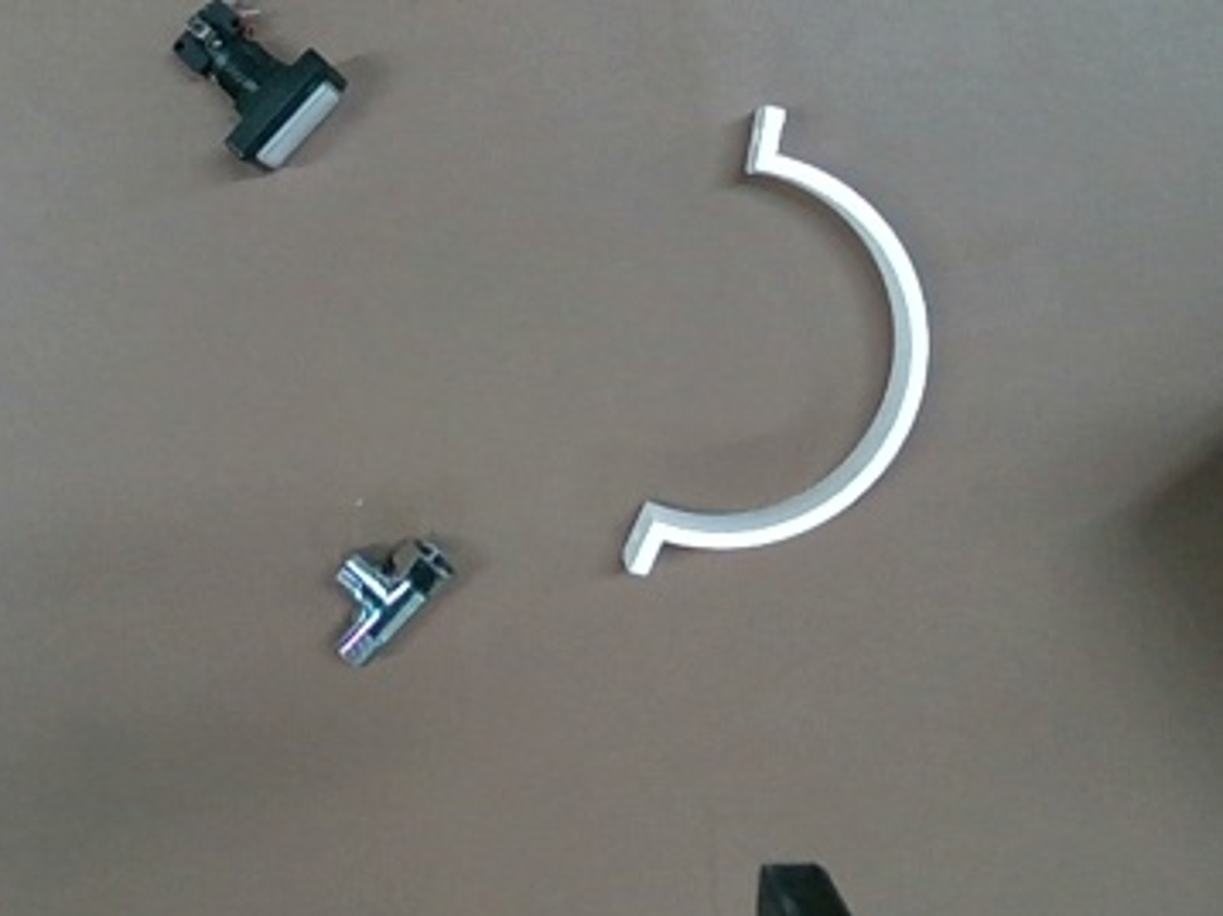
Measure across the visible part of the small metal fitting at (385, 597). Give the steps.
Actual span ≈ 3.5 cm
Edge pixels: (349, 561), (409, 621)
Apparent span = √((409 − 349)² + (621 − 561)²) = 85 px
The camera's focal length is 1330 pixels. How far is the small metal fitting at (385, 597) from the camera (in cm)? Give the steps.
Distance from the camera = focal length × actual span ÷ apparent span = 1330 × 3.5 ÷ 85 = 54.8 cm
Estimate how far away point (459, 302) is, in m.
0.544
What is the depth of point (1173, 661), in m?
0.555
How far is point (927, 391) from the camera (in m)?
0.543
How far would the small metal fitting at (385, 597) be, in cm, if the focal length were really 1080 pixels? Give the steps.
Distance from the camera = focal length × actual span ÷ apparent span = 1080 × 3.5 ÷ 85 = 44.5 cm
